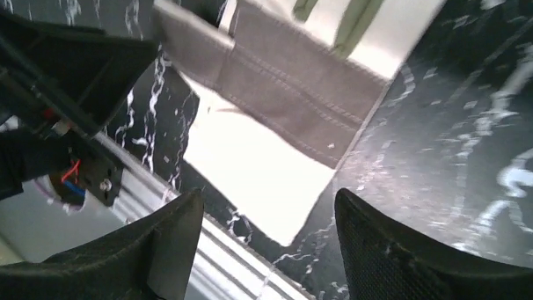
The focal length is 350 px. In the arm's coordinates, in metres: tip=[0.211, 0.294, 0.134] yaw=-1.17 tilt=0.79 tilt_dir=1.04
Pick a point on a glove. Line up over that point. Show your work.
Glove: at (325, 15)
Where the gripper would land: (352, 144)
Error right in the image ≈ -0.019 m
Error up in the image ≈ 0.085 m
Image right, in the arm's axes = (cos(yaw), sin(yaw)) = (cos(-1.17), sin(-1.17)) = (0.390, -0.921)
Image up, in the arm's axes = (-sin(yaw), cos(yaw)) = (0.921, 0.390)
Move = error right · image right + error up · image up = -0.019 · (0.390, -0.921) + 0.085 · (0.921, 0.390) = (0.071, 0.051) m
Target = tip + move = (0.211, 0.294) + (0.071, 0.051) = (0.282, 0.345) m
Length of the move = √(0.071² + 0.051²) = 0.087 m
Lined up before moving (within 0.02 m)? 0.087 ≥ 0.02, so no
